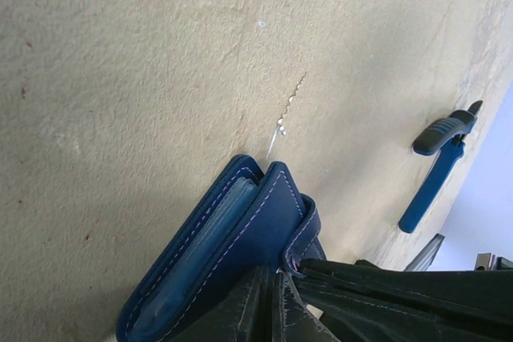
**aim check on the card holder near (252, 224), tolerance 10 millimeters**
No.

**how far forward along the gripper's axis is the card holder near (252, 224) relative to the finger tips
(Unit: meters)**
Roughly 0.006 meters ahead of the tips.

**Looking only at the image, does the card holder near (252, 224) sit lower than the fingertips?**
No.

